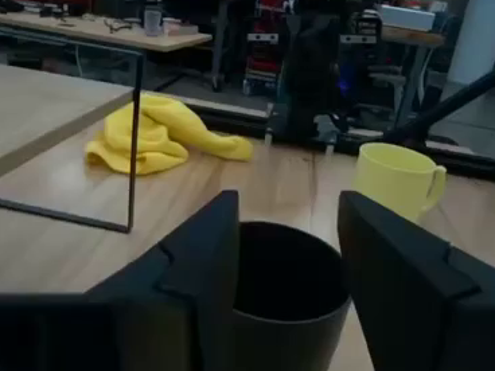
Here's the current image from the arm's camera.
Operator: How far to go forward till I'm level with the black cup at 281,289 in centimetres? Leave out the unit.
Robot: 9.7
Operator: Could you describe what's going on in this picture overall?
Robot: A gripper's dark fingers reach over a wooden table toward a dark, open-topped round container. A mug, a crumpled cloth and a thin black frame are also on or around the table. Behind it is a cluttered workspace with other desks and equipment.
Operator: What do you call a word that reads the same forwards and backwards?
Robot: A palindrome
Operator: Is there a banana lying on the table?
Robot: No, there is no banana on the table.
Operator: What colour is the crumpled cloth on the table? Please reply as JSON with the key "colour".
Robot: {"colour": "yellow"}
